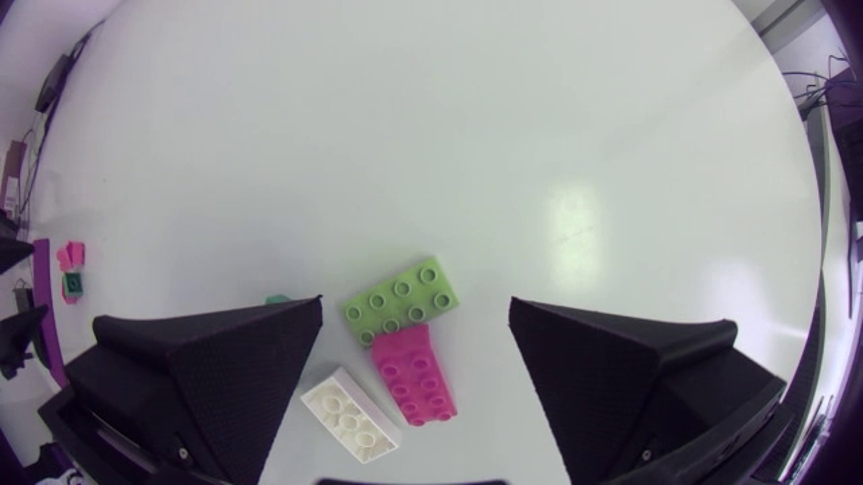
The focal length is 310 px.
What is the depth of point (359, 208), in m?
0.192
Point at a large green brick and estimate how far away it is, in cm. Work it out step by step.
Pixel: (414, 295)
Endpoints: (387, 281), (409, 325)
Size in the image = √((409 − 387)² + (325 − 281)²) = 49 px
Physical size ≈ 2.9 cm
Distance = focal length × physical size ÷ size in the image = 310 × 2.9 ÷ 49 = 18.3 cm
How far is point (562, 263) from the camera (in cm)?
17.9
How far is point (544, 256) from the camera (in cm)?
18.0
